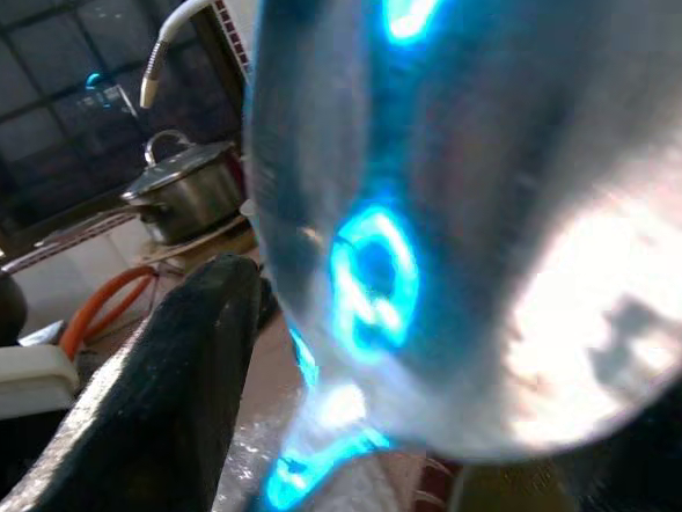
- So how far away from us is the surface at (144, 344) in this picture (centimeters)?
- Approx. 6.4 centimeters.
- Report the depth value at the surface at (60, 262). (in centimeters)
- Approx. 89.4 centimeters.
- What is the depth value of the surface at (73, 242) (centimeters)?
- Approx. 88.8 centimeters.
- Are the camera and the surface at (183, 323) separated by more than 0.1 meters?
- No.
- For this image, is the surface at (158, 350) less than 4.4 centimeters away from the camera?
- No.
